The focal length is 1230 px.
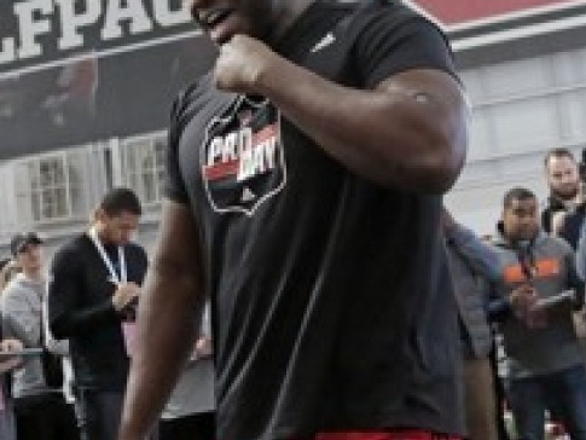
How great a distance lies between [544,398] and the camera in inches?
212

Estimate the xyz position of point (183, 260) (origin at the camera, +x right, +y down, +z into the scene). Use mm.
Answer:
(-173, 64, 1926)

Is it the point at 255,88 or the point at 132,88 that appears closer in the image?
the point at 255,88

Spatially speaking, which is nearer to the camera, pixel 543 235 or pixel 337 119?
pixel 337 119

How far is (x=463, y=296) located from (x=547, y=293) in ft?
1.89

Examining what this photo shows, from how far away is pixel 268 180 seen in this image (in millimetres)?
1667

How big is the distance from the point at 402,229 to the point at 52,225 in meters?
10.6

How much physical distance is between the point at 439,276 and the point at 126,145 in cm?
988

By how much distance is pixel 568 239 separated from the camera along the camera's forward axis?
5.82 m

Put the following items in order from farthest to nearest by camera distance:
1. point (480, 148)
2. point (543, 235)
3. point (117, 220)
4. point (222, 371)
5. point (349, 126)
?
point (480, 148) → point (543, 235) → point (117, 220) → point (222, 371) → point (349, 126)

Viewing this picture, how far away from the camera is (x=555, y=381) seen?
209 inches

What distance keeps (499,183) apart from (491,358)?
16.1 feet

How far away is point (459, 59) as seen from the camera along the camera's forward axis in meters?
10.4

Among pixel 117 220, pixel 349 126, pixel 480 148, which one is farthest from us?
pixel 480 148

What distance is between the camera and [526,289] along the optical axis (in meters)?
5.39

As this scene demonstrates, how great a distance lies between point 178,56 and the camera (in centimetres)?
1120

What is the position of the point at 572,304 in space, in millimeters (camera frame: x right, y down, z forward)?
(1181, 354, 5319)

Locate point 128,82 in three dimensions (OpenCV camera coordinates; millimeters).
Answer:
(-1538, -1284, 11392)

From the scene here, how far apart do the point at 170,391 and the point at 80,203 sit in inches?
391

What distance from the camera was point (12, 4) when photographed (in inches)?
475

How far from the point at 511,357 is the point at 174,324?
3739mm

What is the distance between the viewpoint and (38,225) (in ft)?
39.4

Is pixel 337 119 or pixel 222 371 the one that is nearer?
pixel 337 119
